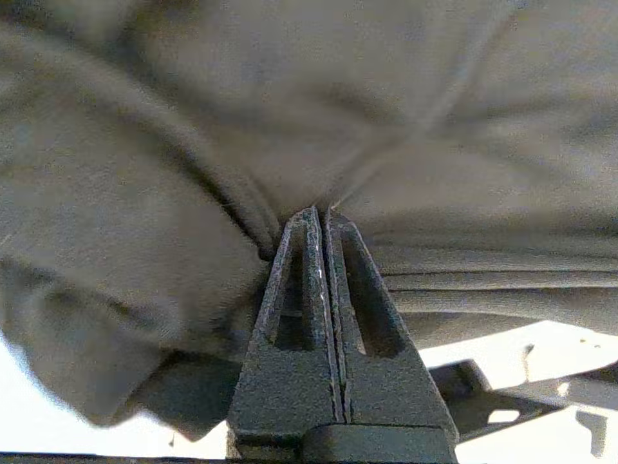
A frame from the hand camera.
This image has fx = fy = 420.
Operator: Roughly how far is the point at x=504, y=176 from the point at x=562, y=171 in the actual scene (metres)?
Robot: My estimate is 0.023 metres.
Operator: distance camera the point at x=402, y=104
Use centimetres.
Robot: That's 13.2 centimetres.
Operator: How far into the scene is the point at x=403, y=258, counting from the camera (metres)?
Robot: 0.146 metres or so.
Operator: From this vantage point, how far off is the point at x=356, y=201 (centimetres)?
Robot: About 13.5 centimetres.
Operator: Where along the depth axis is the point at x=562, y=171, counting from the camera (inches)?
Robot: Its depth is about 6.1 inches.
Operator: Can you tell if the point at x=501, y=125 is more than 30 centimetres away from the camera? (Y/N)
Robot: N
